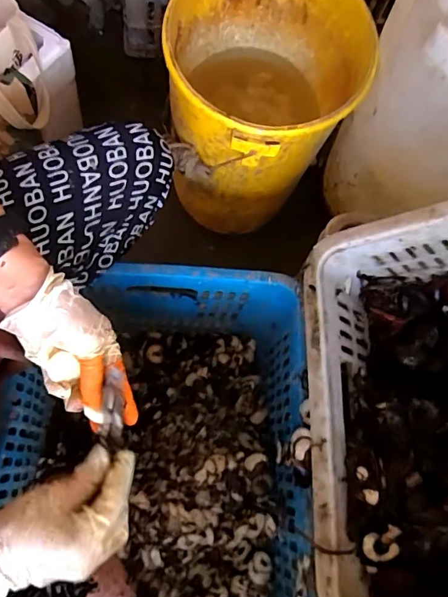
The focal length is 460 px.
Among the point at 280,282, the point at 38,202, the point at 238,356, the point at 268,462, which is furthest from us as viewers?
the point at 238,356

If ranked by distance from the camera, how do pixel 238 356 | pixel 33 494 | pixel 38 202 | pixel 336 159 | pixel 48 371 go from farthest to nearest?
pixel 336 159 > pixel 238 356 > pixel 38 202 > pixel 48 371 > pixel 33 494

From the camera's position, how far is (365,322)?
56.0cm

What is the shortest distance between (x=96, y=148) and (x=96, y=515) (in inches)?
13.89

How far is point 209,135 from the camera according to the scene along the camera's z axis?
0.620 meters

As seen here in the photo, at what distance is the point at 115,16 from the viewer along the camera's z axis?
3.368ft

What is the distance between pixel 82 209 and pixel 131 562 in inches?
18.09

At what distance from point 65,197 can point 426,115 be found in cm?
44.0

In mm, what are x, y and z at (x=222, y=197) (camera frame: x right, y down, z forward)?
(-8, -172, 753)

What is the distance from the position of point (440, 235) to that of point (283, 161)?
0.266 metres

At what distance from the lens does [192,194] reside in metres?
0.795

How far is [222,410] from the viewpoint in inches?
26.25

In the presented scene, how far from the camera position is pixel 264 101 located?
0.825m

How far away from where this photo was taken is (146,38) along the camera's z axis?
953 mm

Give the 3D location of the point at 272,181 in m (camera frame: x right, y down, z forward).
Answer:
(0.068, -0.182, 0.700)

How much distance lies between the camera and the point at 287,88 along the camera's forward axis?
32.88 inches

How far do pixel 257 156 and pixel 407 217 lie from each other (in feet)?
0.747

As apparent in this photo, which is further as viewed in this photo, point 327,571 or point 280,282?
point 280,282

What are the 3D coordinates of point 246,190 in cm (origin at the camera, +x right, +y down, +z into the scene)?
(2.9, -17.3, 71.7)

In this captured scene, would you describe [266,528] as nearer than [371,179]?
Yes

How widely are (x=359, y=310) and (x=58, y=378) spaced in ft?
1.130

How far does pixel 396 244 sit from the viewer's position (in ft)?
1.564
